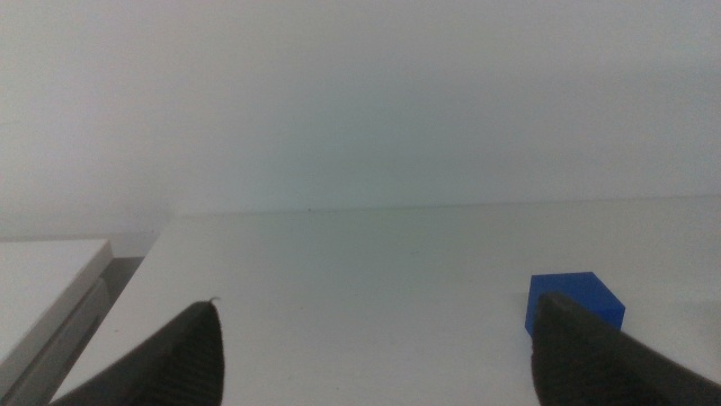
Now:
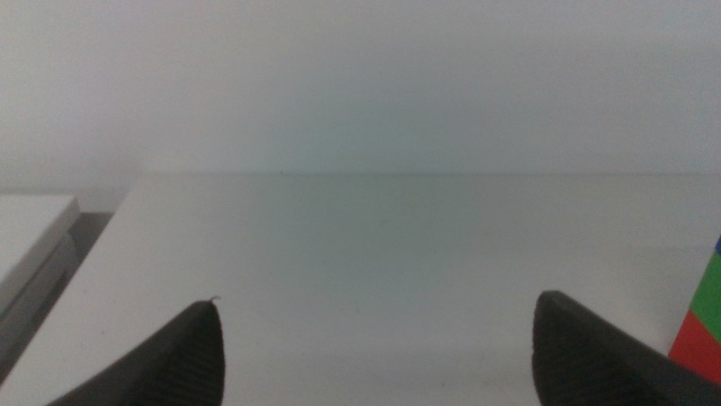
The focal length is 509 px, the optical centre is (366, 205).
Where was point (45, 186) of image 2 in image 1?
[80, 233]
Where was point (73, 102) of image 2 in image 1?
[107, 148]
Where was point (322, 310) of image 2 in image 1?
[356, 343]
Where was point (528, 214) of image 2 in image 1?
[567, 240]
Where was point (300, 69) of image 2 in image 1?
[325, 105]
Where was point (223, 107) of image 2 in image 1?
[251, 147]
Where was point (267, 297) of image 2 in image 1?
[299, 331]
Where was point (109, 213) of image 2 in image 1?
[142, 257]
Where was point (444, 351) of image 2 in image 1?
[487, 382]
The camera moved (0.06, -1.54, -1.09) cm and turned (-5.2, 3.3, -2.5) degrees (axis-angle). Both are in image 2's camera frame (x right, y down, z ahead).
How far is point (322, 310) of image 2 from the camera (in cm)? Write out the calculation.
In image 1: (356, 343)
Lens distortion: small
Without the rotation = (356, 343) rotated by (5.2, -3.3, 2.5) degrees = (322, 294)
Shift in y = 294 - 310 = -16 px
Pixels from centre = 294 - 205 = 89 px
Depth = (focal length × move down - pixels from centre × move ahead) / shift = (509 × (-1.54) - 89 × (-1.09)) / (-16) = (-783.86 - (-97.01)) / (-16) = -686.85 / (-16) = 42.9 cm
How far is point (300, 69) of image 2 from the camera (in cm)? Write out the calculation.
In image 1: (325, 105)
Lens distortion: small
Without the rotation = (325, 105) rotated by (5.2, -3.3, 2.5) degrees = (300, 53)
Shift in y = 53 - 69 = -16 px
Pixels from centre = 53 - 205 = -152 px
Depth = (focal length × move down - pixels from centre × move ahead) / shift = (509 × (-1.54) - (-152) × (-1.09)) / (-16) = (-783.86 - 165.68) / (-16) = -949.54 / (-16) = 59.3 cm
